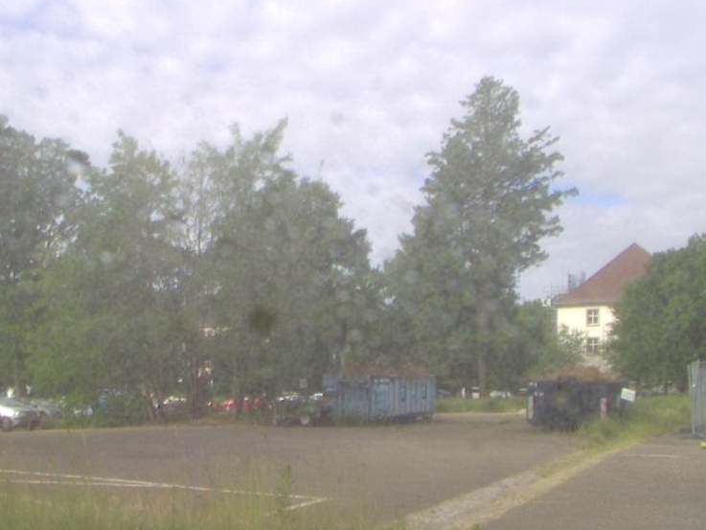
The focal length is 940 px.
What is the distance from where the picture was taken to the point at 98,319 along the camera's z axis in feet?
104

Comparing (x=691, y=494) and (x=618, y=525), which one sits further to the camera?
(x=691, y=494)

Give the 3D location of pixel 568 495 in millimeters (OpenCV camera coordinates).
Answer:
(3008, 3140, 13757)

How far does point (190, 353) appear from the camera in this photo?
33.4m

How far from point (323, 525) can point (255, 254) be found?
2677 centimetres

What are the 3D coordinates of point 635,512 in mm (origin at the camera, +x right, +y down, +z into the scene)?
(3388, 2903, 11935)

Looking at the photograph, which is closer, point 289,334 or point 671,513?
point 671,513

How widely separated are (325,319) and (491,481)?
18711 mm

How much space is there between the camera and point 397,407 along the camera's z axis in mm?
33948

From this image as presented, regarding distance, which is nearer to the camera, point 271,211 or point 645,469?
point 645,469

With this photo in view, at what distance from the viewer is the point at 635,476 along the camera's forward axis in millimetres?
16306

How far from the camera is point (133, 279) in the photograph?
34227 millimetres

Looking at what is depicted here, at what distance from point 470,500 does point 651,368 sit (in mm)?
69046

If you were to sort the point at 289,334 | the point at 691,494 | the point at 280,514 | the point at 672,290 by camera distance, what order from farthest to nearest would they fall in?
1. the point at 672,290
2. the point at 289,334
3. the point at 691,494
4. the point at 280,514

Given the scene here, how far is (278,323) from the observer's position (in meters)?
35.4

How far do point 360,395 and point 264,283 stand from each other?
5440 millimetres

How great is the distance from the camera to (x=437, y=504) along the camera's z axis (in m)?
12.8

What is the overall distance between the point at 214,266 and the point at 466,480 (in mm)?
18359

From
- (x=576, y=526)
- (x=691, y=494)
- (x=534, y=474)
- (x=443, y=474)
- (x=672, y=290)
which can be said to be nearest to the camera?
(x=576, y=526)

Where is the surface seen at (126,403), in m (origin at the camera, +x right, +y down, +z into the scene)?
(-7.90, 4.60, 32.10)

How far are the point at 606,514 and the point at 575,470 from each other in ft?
22.1

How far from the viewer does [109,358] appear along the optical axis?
3191 centimetres

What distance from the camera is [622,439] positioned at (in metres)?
27.3
